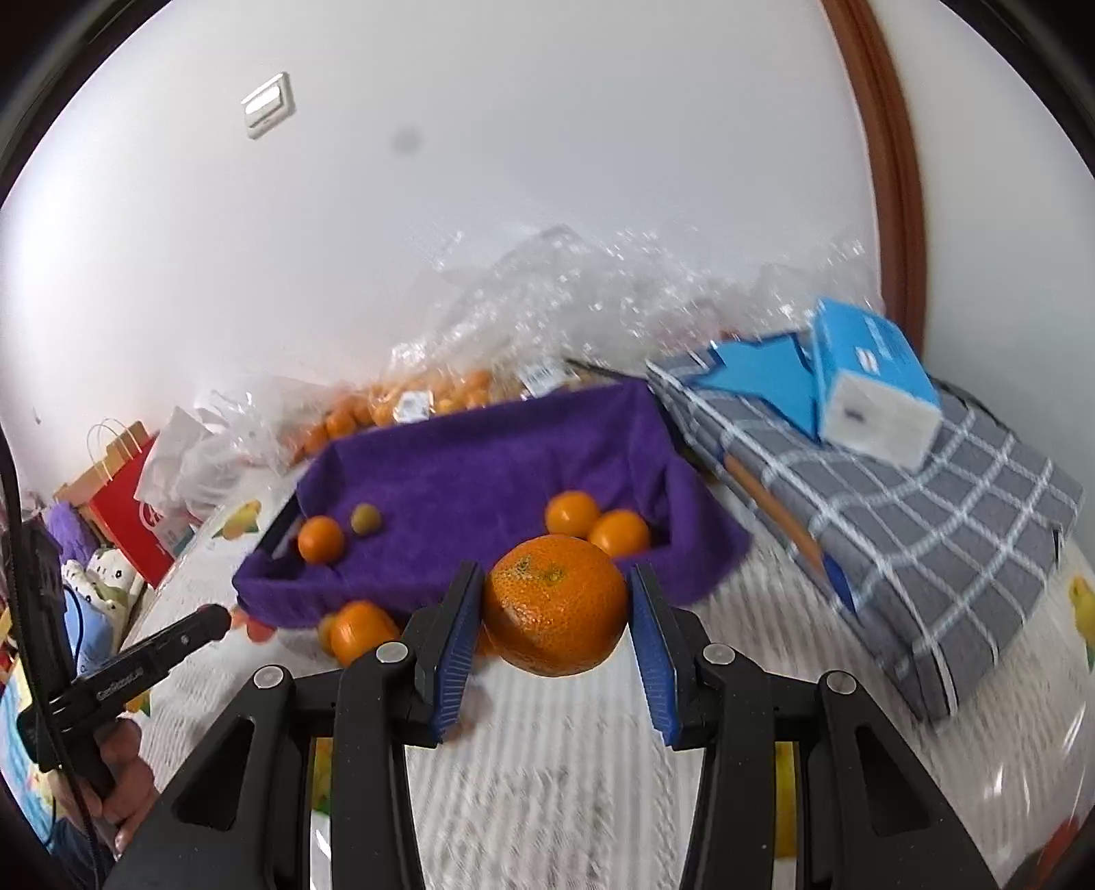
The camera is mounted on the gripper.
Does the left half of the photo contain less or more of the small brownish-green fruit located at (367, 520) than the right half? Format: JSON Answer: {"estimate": "more"}
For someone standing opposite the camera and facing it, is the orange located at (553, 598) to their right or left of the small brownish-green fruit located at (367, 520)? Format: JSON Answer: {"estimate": "left"}
